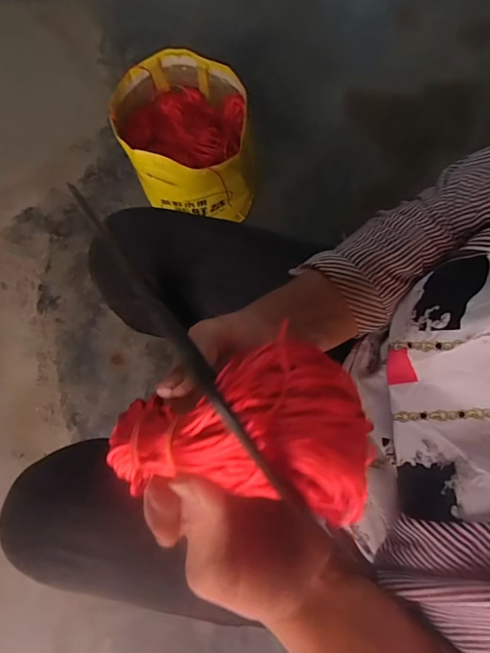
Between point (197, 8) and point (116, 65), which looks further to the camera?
point (197, 8)

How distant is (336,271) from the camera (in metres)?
0.337

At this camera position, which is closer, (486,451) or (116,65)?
(486,451)

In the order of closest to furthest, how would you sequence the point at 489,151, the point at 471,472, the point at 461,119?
the point at 471,472 < the point at 489,151 < the point at 461,119

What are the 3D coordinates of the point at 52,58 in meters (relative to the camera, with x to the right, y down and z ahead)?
(-0.461, -0.642, 1.000)

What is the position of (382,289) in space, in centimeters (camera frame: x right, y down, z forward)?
(11.3, -3.0, 34.3)

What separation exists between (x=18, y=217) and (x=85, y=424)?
502mm

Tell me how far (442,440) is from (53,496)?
367mm

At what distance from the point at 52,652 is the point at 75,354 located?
53.4 centimetres

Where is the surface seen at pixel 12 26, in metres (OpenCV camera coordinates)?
(-0.567, -0.731, 1.018)

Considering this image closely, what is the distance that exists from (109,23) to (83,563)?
4.081 ft

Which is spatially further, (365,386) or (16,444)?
(16,444)

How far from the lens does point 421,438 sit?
0.312m

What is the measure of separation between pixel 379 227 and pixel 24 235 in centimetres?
85.4

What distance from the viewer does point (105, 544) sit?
0.390 metres

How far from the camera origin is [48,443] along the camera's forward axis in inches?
32.58

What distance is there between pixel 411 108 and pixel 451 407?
2.697ft

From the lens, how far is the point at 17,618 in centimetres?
74.0

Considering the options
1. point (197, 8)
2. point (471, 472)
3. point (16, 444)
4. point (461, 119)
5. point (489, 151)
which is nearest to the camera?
point (471, 472)

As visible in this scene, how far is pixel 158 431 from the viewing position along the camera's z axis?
0.705 feet

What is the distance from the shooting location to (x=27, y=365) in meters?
0.870

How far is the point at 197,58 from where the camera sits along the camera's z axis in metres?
0.728

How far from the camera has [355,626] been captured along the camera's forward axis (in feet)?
0.818
